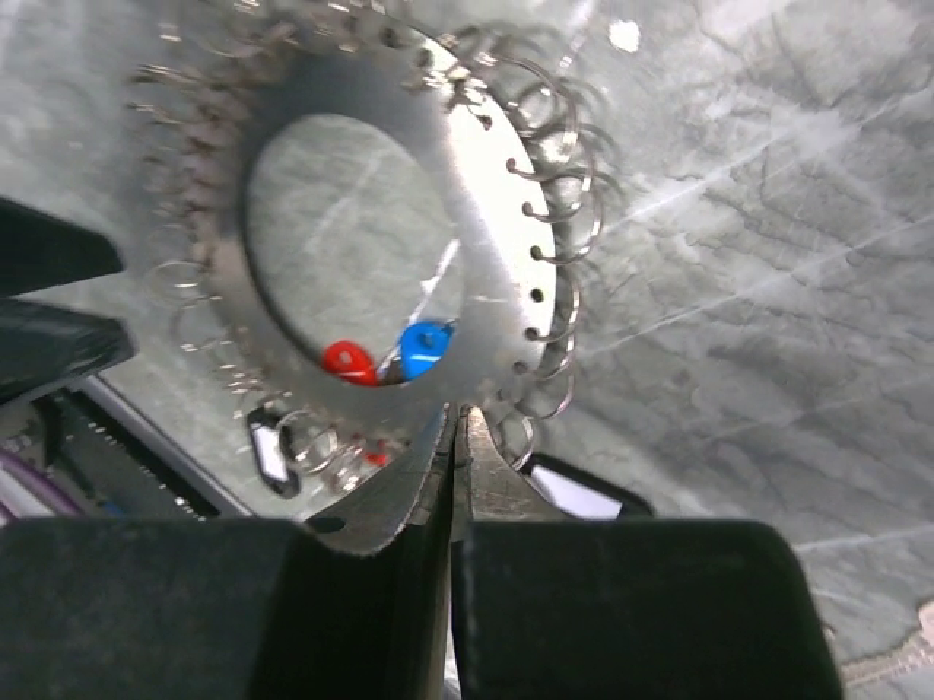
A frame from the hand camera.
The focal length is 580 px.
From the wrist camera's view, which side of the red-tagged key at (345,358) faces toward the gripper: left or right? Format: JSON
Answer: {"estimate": "right"}
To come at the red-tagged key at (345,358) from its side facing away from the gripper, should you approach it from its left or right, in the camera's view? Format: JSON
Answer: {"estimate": "left"}
